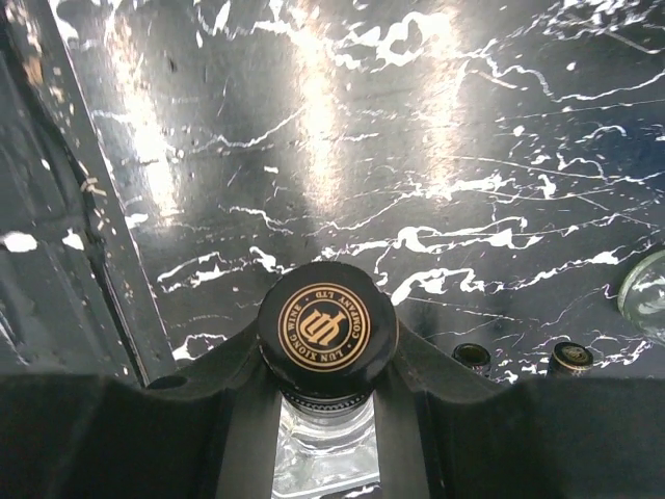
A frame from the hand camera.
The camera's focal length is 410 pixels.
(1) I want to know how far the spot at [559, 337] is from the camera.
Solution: 0.376 m
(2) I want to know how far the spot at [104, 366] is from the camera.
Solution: 0.287 m
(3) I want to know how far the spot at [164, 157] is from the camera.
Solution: 0.230 m
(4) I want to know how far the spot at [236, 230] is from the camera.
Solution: 0.260 m
